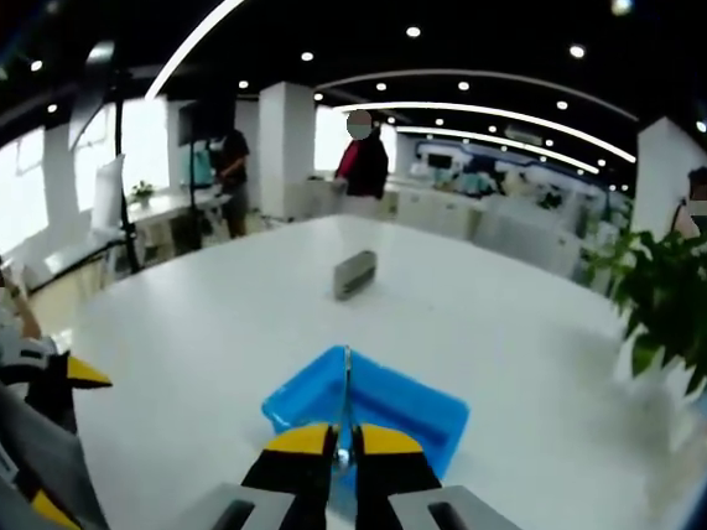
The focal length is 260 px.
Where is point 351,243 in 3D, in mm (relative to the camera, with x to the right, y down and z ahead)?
(-8, -69, 835)

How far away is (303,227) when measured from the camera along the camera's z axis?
1.01 metres

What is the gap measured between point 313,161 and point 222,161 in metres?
2.19

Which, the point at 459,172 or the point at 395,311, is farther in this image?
the point at 459,172

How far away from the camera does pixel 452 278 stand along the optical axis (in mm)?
635

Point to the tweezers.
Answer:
[347,403]

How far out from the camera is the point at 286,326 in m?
0.41

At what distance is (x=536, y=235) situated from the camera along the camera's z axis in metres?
1.28

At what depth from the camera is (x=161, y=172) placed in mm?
3143

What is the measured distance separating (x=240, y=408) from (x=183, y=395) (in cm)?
8.2

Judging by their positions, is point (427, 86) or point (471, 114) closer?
point (427, 86)

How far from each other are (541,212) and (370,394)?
1.56 meters

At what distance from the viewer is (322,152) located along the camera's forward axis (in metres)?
4.68

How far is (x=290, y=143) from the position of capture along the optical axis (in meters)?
3.53

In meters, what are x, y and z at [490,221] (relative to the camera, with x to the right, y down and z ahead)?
(0.804, -0.276, 1.381)

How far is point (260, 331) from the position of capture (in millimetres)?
390

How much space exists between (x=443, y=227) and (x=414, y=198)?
0.43 metres

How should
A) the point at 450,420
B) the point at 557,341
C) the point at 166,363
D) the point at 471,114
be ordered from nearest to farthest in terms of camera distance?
the point at 450,420, the point at 166,363, the point at 557,341, the point at 471,114
